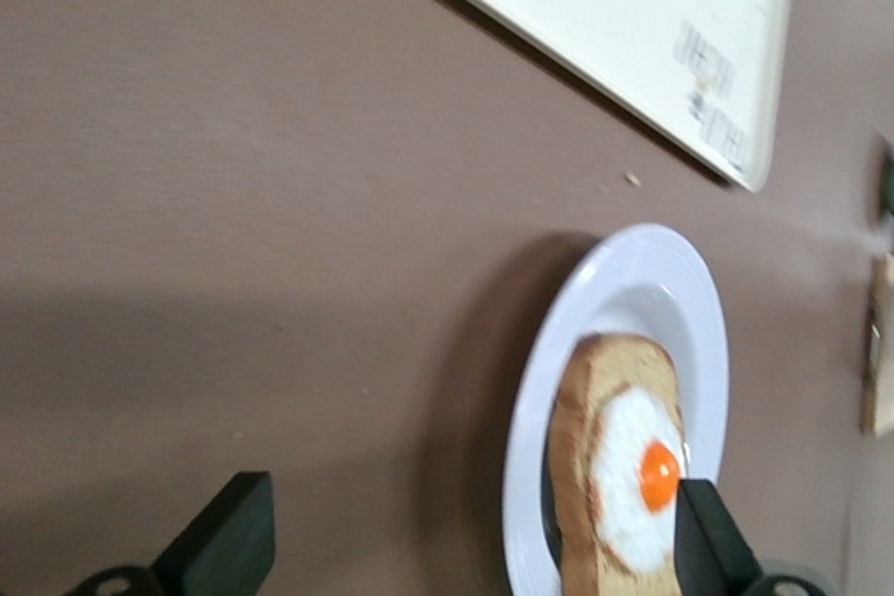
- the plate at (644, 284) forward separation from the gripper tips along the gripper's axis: 7.8 inches
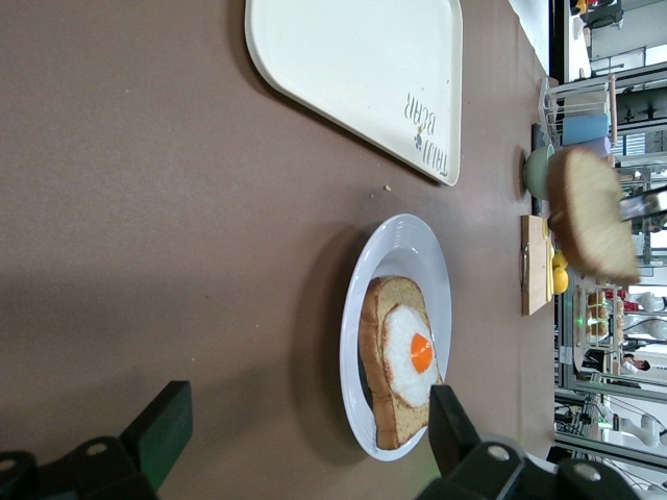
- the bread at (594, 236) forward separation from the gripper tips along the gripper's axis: 7.2 inches
